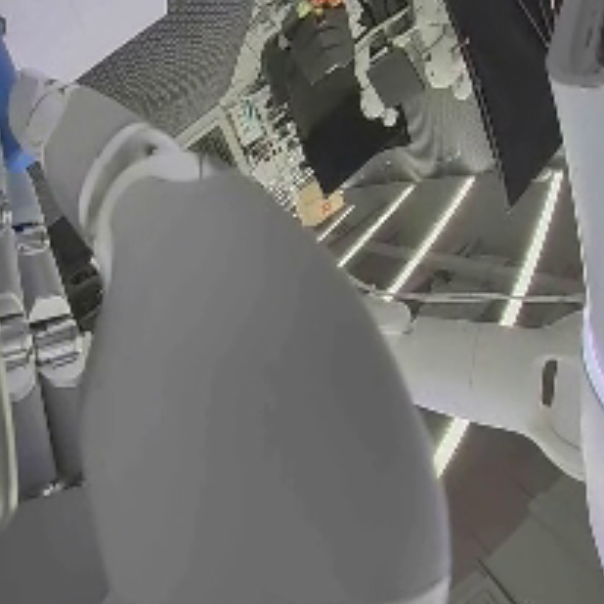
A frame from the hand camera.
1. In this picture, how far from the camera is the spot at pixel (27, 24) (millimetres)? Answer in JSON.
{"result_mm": 109}
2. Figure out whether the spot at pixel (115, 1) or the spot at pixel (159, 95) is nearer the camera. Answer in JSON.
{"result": "spot at pixel (115, 1)"}
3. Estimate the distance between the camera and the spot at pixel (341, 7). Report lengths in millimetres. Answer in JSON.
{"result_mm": 1497}
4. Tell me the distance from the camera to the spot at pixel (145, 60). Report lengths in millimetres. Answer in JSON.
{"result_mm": 238}
